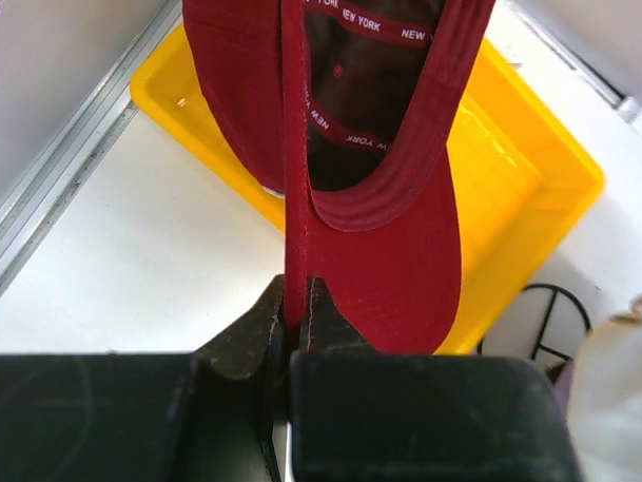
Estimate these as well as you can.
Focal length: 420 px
Input: Find the distance between the red cap at [388, 246] and the camera.
Output: approximately 8.6 in
Input: Depth reading at the spot at pixel [401, 136]?
Output: approximately 9.5 in
Input: what depth is the yellow tray at [514, 173] at
Output: approximately 17.4 in
Input: Work out how much farther the spot at pixel [152, 162] lies from the camera than the spot at pixel [227, 355] does.
Output: approximately 12.0 in
Input: Can you estimate how far the yellow tray at [514, 173] is from the red cap at [388, 246]?
Output: approximately 11.6 in
